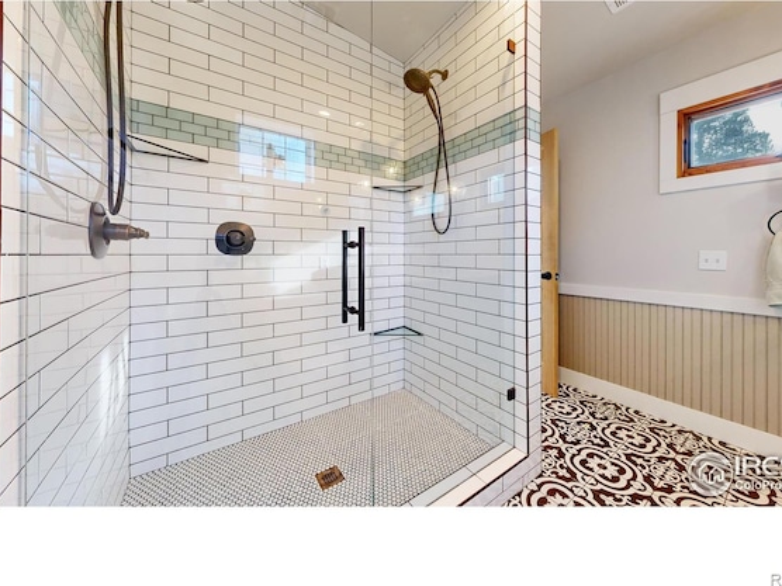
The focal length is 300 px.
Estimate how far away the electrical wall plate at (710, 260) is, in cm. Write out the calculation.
Opposite edges: (698, 260), (727, 260)
True span ≈ 16.4 cm
Span in pixels = 727 − 698 = 29 px
Depth = focal length × true span / span in pixels = 300 × 16.4 / 29 = 169.7 cm
